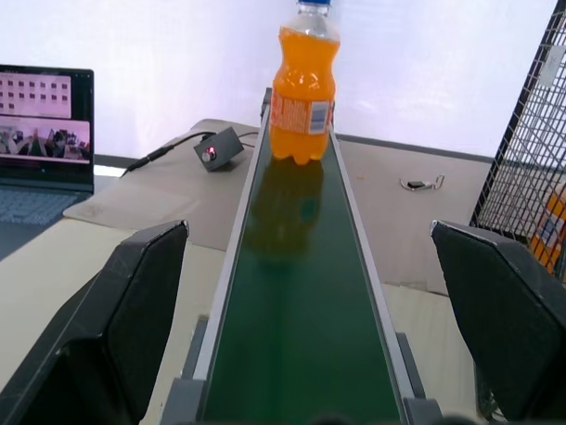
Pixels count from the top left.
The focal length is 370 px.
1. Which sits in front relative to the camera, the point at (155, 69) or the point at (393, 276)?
the point at (393, 276)
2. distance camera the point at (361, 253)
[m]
0.243 meters
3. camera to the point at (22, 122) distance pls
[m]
0.659 meters
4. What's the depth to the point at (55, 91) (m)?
0.641 meters
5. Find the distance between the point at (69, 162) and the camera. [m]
0.677 meters
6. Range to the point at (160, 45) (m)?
0.748 meters
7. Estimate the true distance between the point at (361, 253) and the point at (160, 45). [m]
0.697 meters
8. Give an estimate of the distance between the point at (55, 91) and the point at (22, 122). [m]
0.089 meters
